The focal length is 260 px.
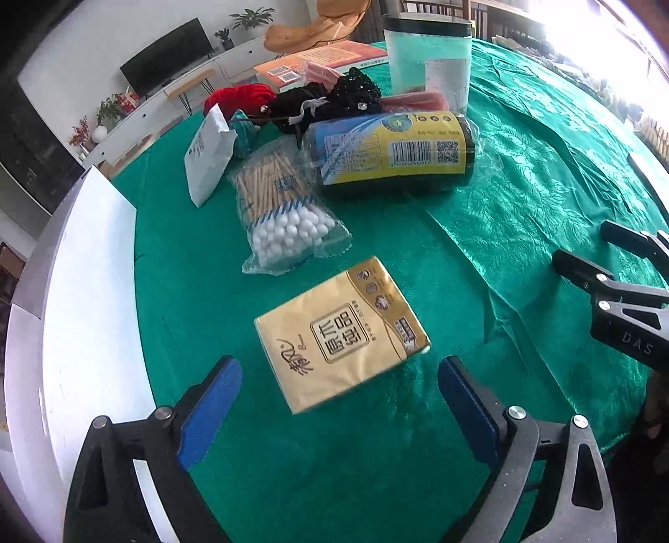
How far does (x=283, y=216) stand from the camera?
0.480ft

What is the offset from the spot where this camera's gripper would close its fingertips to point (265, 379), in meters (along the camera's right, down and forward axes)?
(-0.042, 0.020, 0.009)

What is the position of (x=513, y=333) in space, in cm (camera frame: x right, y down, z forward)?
(10.2, 2.7, 12.3)

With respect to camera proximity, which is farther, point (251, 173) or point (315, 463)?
point (251, 173)

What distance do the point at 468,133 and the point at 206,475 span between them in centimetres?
27.8

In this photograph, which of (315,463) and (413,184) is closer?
(315,463)

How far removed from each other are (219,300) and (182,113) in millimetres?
2702

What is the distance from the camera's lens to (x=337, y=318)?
12.1cm

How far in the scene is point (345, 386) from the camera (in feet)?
0.355

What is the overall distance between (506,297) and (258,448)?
17.1cm

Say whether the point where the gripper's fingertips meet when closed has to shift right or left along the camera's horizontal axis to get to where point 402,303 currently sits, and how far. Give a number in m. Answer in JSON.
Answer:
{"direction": "right", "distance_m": 0.031}

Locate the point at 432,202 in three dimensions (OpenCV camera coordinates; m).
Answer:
(0.067, -0.060, 0.168)

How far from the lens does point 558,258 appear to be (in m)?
0.124

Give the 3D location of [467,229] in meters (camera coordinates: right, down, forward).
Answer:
(0.087, -0.039, 0.155)

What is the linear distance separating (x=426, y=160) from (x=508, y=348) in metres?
0.122

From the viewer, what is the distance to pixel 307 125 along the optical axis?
199mm

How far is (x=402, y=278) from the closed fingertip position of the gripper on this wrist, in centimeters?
5.8

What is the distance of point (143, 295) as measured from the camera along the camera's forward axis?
0.615ft

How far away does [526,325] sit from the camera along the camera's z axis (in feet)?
0.401

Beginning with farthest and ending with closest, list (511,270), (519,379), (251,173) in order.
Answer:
1. (251,173)
2. (511,270)
3. (519,379)

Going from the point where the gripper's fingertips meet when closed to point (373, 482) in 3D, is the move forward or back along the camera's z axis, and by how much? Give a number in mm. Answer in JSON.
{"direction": "back", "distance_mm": 25}

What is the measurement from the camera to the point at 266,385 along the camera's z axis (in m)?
0.138

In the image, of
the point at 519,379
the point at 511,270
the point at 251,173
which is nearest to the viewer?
the point at 519,379

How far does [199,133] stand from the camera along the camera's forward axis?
223mm

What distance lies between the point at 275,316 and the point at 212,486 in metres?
0.125

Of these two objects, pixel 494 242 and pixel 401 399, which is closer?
pixel 401 399

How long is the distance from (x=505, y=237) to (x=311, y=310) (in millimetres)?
138
